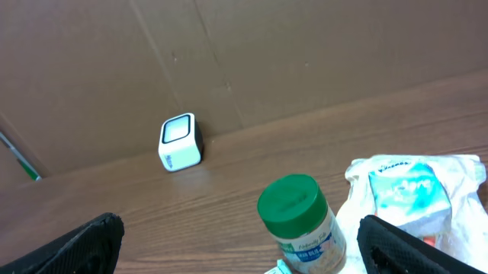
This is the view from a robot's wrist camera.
Prompt: Looking at the picture, what's the actual width of the green lid? A rough figure will do.
Response: 0.06 m

Prompt: Give me the depth of the green lid. A rough figure will do.
Response: 0.23 m

